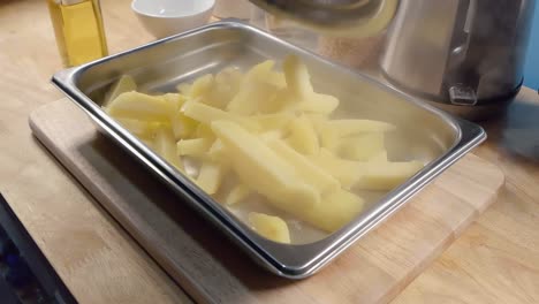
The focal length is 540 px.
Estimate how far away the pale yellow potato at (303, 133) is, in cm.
63.4
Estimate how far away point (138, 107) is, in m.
0.67
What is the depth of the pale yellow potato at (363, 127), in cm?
67.1
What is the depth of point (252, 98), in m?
0.70
